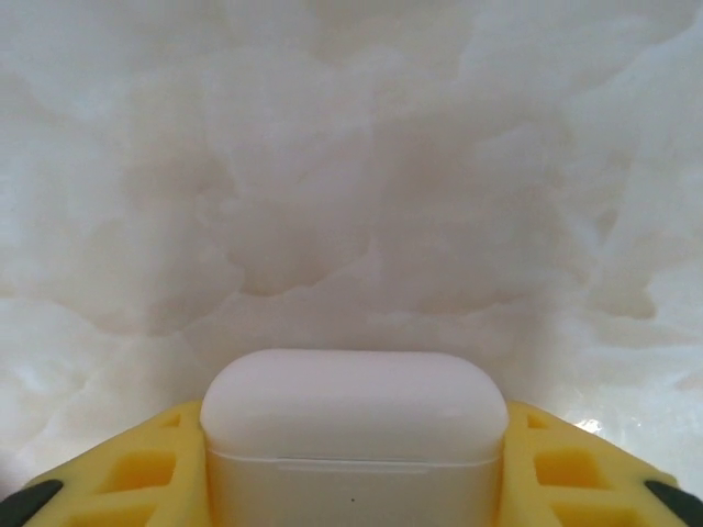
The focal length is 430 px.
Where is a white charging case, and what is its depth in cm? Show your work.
Pixel: (331, 438)
Endpoints: (207, 438), (501, 438)
Apparent span = 501 - 207 = 294 px
Real span ≈ 5.2 cm
Distance = focal length * real span / apparent span = 430 * 5.2 / 294 = 7.6 cm
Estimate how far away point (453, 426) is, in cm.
7.2
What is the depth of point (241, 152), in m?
0.087
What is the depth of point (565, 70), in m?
0.082
